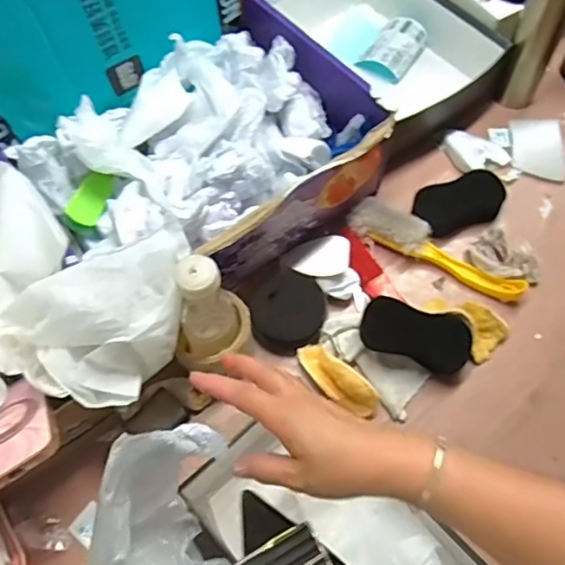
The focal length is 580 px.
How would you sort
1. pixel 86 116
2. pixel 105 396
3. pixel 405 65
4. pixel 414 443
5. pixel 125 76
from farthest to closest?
pixel 405 65 → pixel 125 76 → pixel 86 116 → pixel 105 396 → pixel 414 443

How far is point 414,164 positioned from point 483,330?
27.9 centimetres

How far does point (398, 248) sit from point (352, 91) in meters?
0.200

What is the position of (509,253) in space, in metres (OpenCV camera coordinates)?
(0.286, -0.037, 0.718)

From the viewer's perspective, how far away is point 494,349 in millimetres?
675

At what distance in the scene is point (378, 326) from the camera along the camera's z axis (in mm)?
659

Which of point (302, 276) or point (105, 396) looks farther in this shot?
point (302, 276)

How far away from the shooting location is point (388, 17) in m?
0.913

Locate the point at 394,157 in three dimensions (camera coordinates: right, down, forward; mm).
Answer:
(163, -183, 830)

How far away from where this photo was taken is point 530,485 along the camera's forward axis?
35.6cm

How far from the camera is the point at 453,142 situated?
0.791m

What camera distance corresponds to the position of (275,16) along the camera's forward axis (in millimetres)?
737

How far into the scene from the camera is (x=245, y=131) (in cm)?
69.0

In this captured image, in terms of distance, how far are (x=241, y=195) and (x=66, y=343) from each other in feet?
0.833

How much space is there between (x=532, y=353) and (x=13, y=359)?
572 millimetres

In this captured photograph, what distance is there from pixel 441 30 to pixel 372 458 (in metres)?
0.698

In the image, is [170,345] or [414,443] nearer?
[414,443]

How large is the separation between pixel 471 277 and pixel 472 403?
0.518ft

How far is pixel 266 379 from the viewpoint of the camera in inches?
17.53

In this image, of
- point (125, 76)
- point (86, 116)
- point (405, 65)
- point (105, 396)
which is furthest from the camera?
point (405, 65)

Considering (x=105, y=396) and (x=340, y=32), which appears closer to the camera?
(x=105, y=396)

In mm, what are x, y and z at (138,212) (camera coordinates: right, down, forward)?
(-152, -74, 608)

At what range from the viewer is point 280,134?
74.2 cm
